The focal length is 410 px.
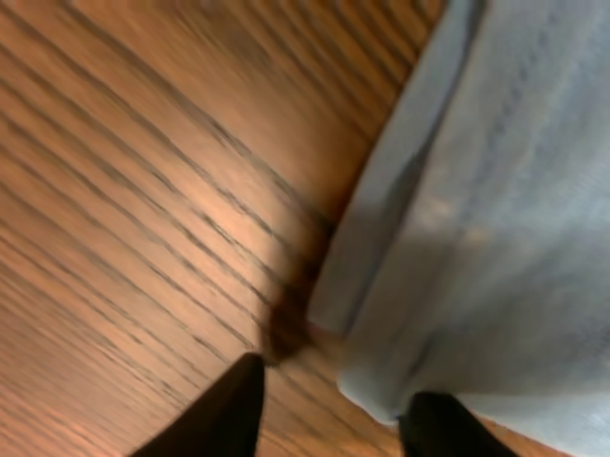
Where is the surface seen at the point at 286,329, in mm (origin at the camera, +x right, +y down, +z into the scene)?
(-4, 23, 96)

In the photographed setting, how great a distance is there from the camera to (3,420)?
0.134m

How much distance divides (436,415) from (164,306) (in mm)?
65

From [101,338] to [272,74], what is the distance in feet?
0.265

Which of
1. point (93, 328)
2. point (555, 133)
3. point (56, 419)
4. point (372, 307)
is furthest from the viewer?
point (56, 419)

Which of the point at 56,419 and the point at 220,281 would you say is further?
the point at 56,419

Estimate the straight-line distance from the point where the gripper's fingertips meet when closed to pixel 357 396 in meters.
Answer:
0.011

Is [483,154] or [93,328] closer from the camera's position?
[483,154]

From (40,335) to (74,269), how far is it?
27 mm

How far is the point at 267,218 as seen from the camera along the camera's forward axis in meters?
0.084

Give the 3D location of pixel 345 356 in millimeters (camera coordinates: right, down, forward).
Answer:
(9, 30, 95)

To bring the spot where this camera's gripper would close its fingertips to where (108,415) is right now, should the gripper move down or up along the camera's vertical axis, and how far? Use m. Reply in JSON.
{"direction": "down", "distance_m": 0.020}

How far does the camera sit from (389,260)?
0.081 metres

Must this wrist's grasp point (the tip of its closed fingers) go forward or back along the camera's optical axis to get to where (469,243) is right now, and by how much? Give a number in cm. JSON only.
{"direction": "back", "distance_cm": 1.9}

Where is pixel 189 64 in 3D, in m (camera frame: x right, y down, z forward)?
(-0.020, -0.028, 0.073)

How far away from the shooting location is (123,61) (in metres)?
0.075

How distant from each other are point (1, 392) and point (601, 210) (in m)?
0.162

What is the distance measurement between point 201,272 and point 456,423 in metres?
0.059

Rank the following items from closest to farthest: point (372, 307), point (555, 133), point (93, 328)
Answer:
point (555, 133) → point (372, 307) → point (93, 328)

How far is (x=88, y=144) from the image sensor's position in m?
0.084

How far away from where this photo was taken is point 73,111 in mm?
81

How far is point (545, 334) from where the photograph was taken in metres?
0.081

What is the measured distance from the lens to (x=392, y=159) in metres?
0.073

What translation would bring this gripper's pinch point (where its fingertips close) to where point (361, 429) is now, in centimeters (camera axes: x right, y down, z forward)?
(0.9, 1.9, 1.2)

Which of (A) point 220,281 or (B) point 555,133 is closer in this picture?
(B) point 555,133

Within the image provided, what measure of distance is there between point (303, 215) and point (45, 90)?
0.054 metres

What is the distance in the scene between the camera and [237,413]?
0.235ft
